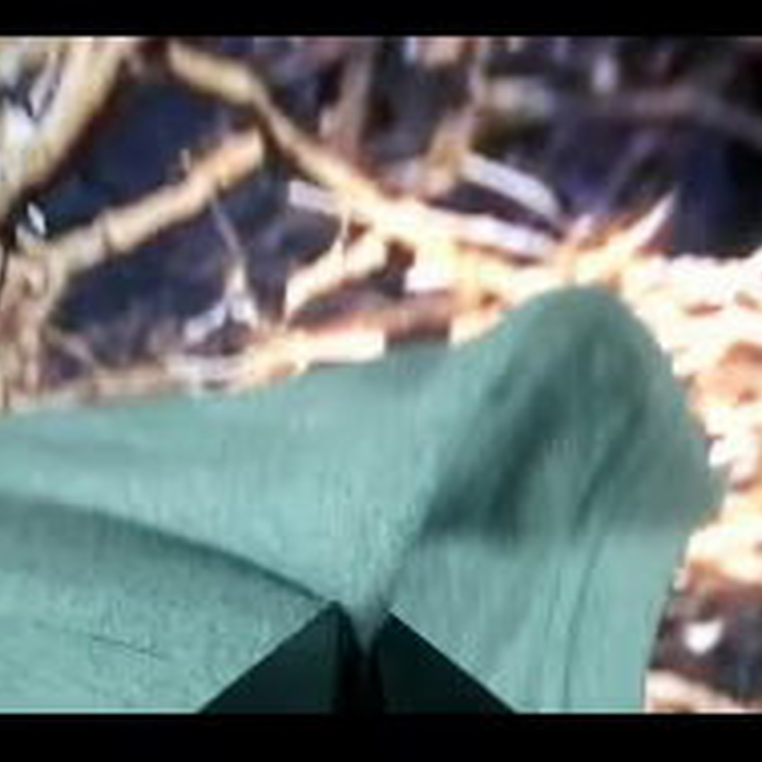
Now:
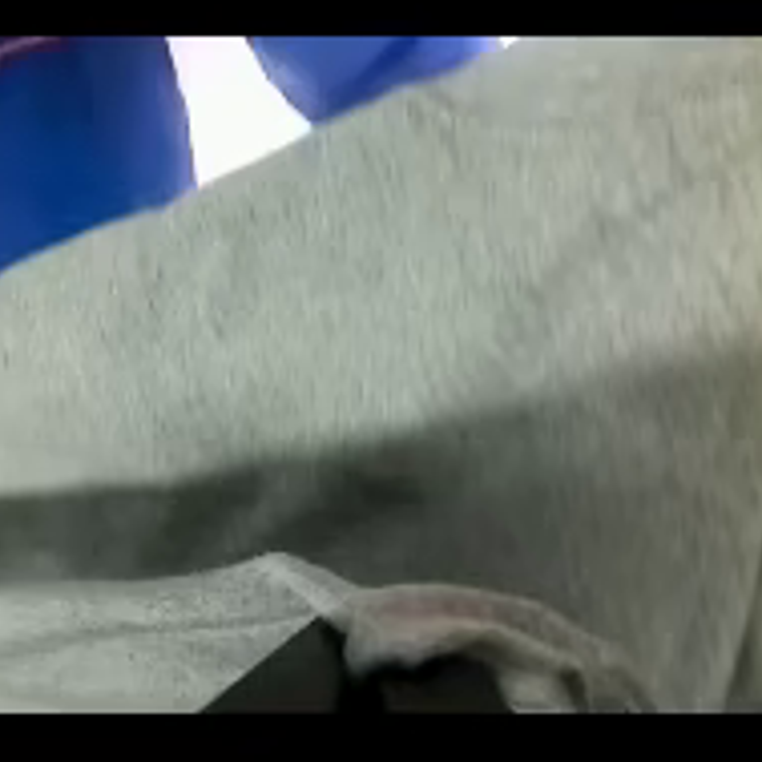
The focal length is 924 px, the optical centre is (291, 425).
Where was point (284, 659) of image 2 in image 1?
on the gripper
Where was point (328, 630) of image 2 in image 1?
on the gripper
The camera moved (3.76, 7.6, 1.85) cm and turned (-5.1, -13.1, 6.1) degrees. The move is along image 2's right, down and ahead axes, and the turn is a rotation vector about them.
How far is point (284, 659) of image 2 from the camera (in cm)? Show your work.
Same point in image 1: it moves with the camera, so can't triangulate
Estimated depth: about 13.1 cm
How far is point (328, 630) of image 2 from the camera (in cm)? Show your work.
Same point in image 1: it moves with the camera, so can't triangulate
Estimated depth: about 14.4 cm
